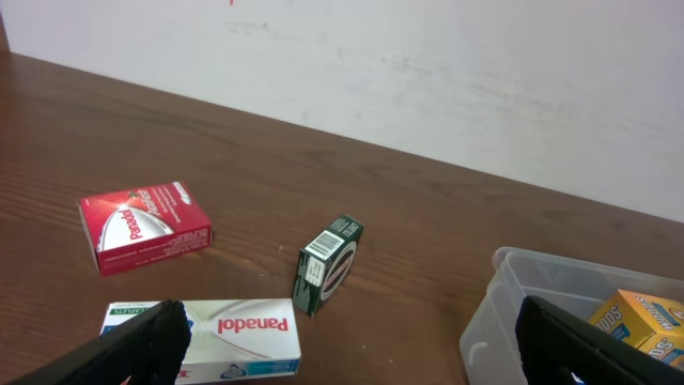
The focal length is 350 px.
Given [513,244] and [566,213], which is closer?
[513,244]

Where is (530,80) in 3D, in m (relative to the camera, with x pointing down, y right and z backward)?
(-0.178, 0.294, -0.545)

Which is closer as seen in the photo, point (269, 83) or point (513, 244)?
point (513, 244)

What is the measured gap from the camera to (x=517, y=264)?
0.859 ft

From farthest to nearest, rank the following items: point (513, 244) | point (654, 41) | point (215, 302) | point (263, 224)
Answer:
point (654, 41), point (513, 244), point (263, 224), point (215, 302)

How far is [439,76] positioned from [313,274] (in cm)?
41.5

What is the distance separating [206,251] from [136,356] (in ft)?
0.852

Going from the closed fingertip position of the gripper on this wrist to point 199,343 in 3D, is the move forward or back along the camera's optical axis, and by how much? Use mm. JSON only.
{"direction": "forward", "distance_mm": 123}

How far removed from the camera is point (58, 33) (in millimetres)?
546

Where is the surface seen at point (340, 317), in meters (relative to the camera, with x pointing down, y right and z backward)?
(0.105, -0.004, -0.296)

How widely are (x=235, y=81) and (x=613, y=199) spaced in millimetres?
720

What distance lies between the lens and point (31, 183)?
0.336m

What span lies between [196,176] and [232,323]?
0.228m

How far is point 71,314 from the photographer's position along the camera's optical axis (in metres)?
0.240

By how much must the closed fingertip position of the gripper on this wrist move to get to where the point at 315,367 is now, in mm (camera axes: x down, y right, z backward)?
(93, -20, -157)

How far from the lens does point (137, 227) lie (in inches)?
11.15

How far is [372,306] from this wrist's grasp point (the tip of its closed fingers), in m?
0.230

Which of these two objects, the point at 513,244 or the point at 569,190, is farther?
the point at 569,190

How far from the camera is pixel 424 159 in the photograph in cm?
61.3

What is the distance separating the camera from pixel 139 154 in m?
0.419

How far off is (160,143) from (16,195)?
0.161 metres

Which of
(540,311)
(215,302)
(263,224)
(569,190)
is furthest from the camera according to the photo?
(569,190)

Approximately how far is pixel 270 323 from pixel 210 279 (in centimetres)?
8.3

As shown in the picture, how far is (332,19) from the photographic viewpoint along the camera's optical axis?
0.515m

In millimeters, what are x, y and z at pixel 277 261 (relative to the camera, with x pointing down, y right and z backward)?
(65, -64, -331)

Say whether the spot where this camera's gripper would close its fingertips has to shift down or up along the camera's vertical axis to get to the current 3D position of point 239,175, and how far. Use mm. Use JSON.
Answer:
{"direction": "up", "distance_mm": 56}

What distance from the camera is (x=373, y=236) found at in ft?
1.306
